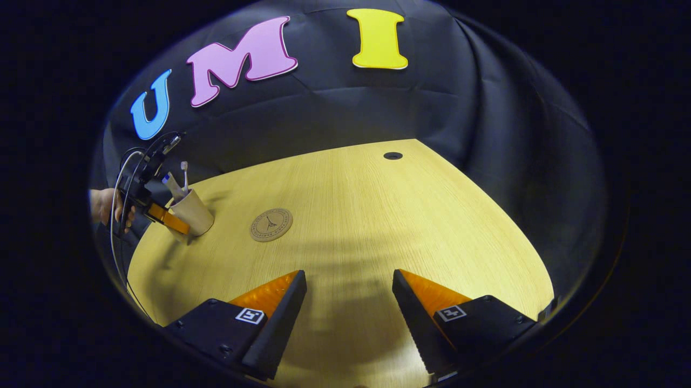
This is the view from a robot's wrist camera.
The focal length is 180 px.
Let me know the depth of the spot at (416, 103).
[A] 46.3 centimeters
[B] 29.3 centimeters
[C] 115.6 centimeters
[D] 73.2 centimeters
[A]

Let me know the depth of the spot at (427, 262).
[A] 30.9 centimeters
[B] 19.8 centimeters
[B]

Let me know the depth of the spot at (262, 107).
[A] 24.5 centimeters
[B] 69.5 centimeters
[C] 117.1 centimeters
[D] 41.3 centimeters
[D]

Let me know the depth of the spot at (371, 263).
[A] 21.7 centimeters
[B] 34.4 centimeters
[A]

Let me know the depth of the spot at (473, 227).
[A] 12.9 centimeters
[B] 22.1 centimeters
[B]

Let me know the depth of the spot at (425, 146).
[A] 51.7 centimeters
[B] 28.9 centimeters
[A]

